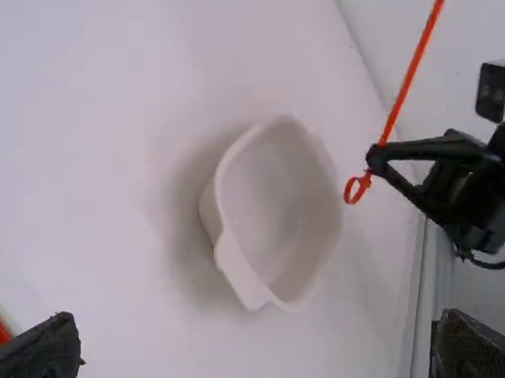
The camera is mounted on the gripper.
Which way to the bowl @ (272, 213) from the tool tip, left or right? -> Right, judging by the image.
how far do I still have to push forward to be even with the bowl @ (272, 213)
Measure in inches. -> I'd say 10.2 inches.
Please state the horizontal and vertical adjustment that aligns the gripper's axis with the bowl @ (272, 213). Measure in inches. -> The gripper should go 0.6 inches to the right and 4.2 inches down.
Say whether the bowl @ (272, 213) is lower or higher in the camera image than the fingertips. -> In the camera image, the bowl @ (272, 213) appears higher than the fingertips.
